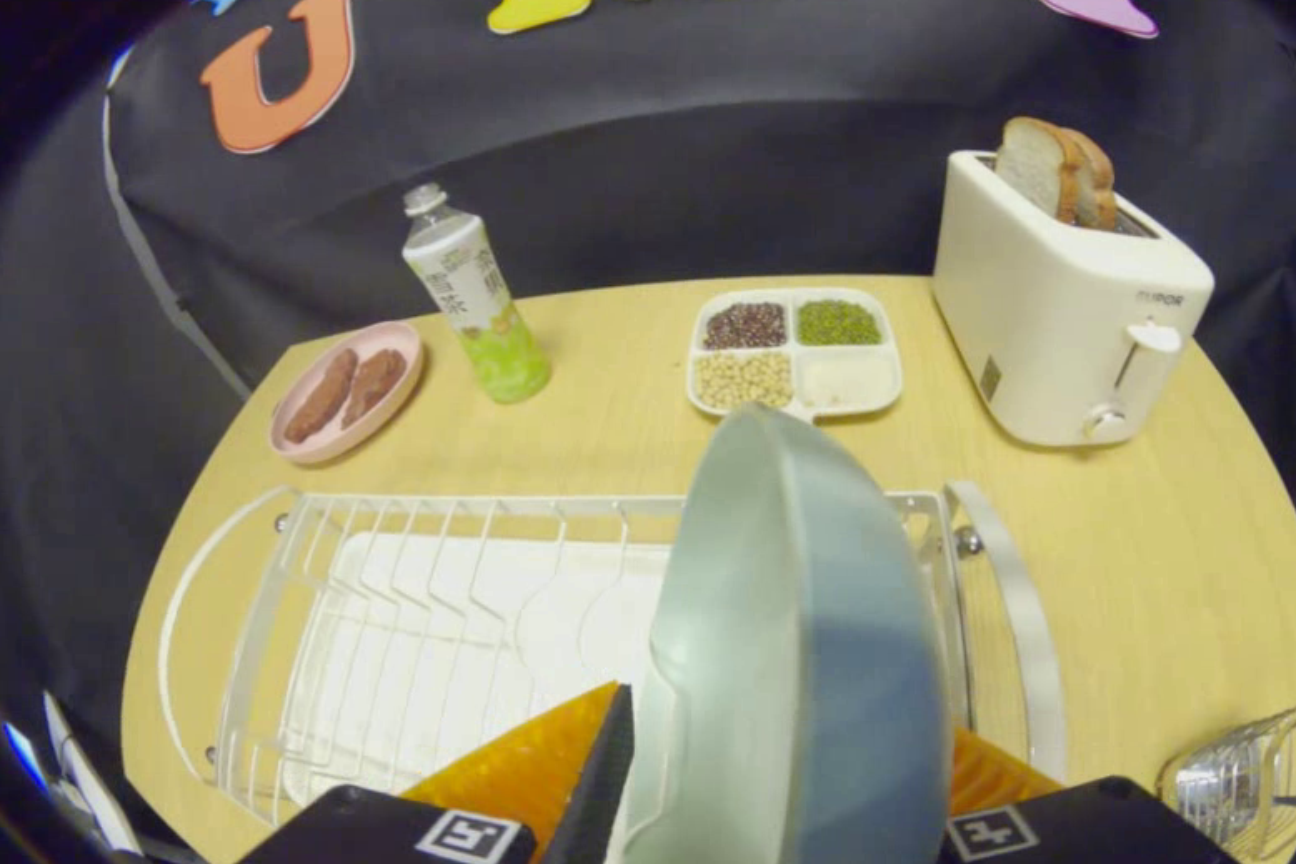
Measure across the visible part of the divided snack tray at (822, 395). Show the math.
Physical size: about 17.8 cm
Edge pixels: (688, 353), (898, 353)
Apparent size = 898 - 688 = 210 px
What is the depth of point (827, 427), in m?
0.389
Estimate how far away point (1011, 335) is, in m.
0.301
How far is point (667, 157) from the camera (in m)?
0.457
